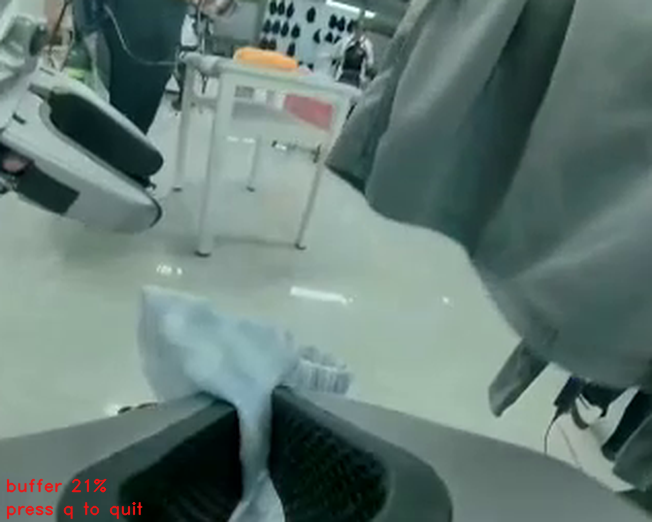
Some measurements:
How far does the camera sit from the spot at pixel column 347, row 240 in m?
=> ~1.79m
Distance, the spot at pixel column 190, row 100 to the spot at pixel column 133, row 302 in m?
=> ~1.12m
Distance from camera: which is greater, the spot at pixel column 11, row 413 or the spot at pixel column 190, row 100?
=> the spot at pixel column 190, row 100
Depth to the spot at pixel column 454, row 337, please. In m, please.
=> ~1.37m
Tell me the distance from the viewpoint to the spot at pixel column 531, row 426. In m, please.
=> ~1.06m
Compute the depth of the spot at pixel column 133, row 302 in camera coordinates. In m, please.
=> ~0.93m
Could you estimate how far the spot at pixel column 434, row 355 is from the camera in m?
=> ~1.23m
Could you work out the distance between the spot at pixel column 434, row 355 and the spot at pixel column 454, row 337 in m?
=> ~0.20m
